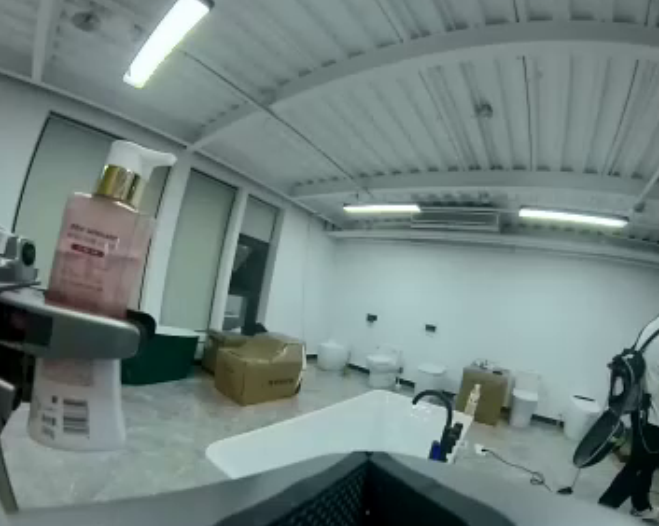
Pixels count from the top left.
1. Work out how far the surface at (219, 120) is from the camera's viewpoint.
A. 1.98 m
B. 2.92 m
B.
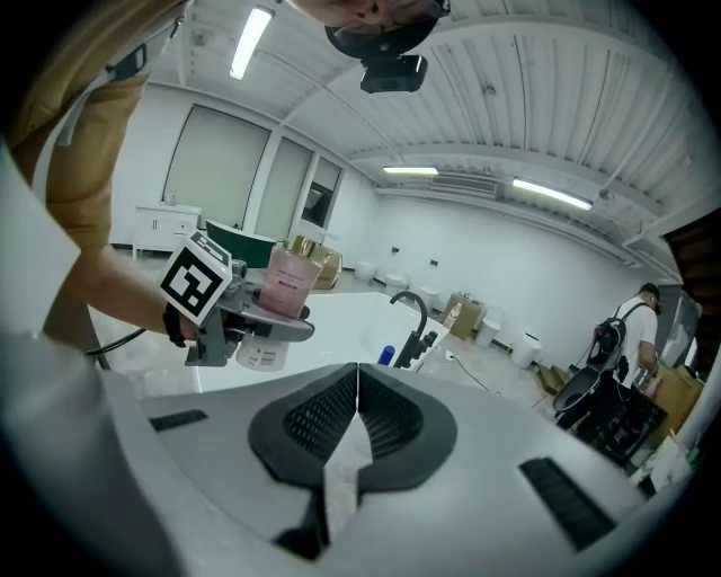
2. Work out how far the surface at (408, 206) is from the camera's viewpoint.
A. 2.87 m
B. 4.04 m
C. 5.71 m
B.
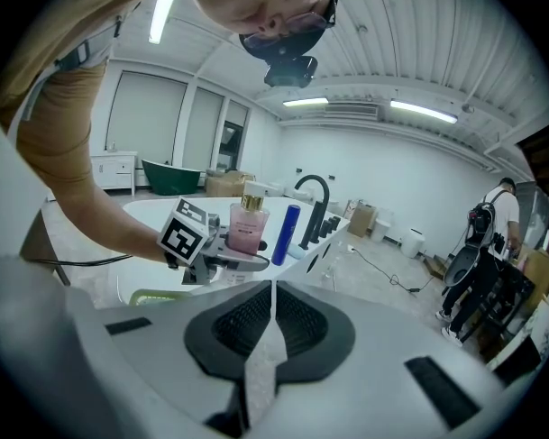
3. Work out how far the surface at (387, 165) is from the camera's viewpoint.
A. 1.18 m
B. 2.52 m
B.
